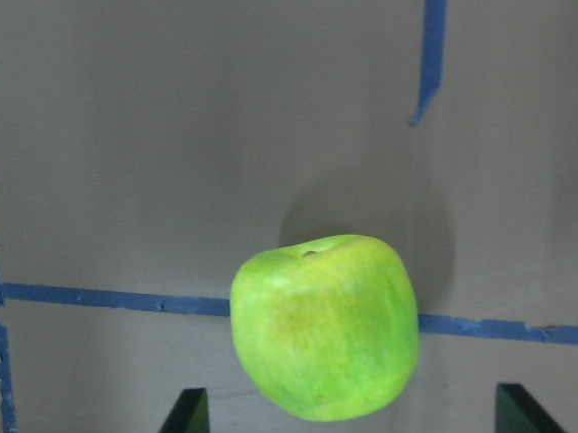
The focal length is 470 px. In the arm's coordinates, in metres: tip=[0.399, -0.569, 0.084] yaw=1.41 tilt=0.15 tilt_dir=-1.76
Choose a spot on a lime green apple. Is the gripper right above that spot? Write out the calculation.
Lime green apple: at (323, 326)
Spot straight below the gripper: (354, 364)
Gap right in the image ≈ -0.012 m
Gap up in the image ≈ 0.015 m
Image right, in the arm's axes = (cos(yaw), sin(yaw)) = (cos(1.41), sin(1.41)) = (0.160, 0.987)
Image up, in the arm's axes = (-sin(yaw), cos(yaw)) = (-0.987, 0.160)
Move = gap right × image right + gap up × image up = -0.012 × (0.160, 0.987) + 0.015 × (-0.987, 0.160) = (-0.017, -0.009) m
Target = tip + move = (0.399, -0.569) + (-0.017, -0.009) = (0.382, -0.578) m
Distance to move = √((-0.017)² + (-0.009)²) = 0.019 m
Lined up (within 0.02 m)? 0.019 < 0.02, so yes
